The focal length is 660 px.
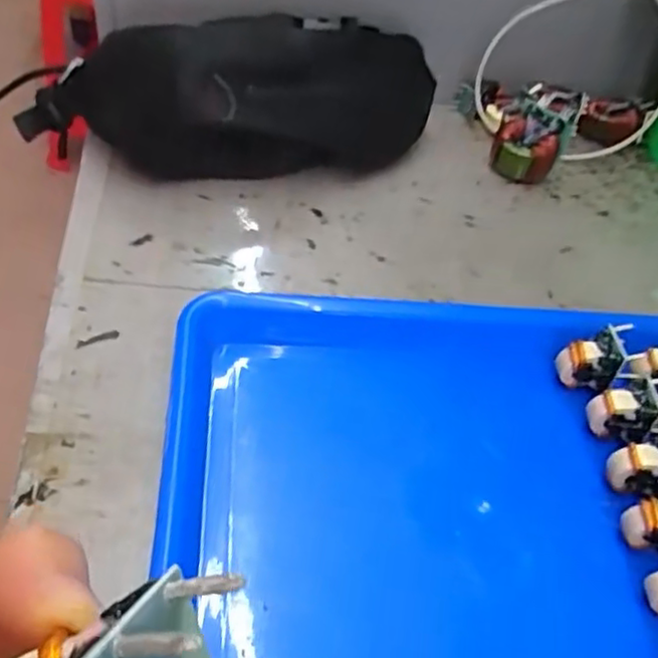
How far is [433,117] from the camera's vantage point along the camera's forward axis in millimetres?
617

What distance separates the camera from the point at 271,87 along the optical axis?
0.49 m

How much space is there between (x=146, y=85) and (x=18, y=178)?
1.53m

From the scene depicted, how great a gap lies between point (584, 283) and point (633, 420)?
0.470 ft

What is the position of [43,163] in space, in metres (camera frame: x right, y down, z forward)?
(-0.806, -0.457, 1.820)

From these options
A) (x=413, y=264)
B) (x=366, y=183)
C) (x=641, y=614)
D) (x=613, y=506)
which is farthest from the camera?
(x=366, y=183)

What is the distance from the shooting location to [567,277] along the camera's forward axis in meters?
0.50

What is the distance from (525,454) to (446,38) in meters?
0.37

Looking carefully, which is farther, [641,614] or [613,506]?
[613,506]

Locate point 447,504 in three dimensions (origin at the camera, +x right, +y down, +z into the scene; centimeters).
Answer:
(6.0, 9.4, 34.8)

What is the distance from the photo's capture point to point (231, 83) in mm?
488

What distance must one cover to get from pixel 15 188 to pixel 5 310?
1.862 ft

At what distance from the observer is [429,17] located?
572mm

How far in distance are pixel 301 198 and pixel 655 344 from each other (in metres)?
0.26

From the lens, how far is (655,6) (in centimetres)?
54.5

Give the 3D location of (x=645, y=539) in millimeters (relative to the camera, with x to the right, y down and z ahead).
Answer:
(154, 106, 336)

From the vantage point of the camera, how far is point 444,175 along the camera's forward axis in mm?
555

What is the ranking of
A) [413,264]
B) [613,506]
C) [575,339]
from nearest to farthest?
[613,506]
[575,339]
[413,264]

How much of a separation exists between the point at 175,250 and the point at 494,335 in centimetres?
22.1

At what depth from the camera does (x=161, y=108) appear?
51.2cm

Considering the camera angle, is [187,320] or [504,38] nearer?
[187,320]

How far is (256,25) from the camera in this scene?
508mm

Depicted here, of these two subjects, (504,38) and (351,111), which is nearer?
(351,111)
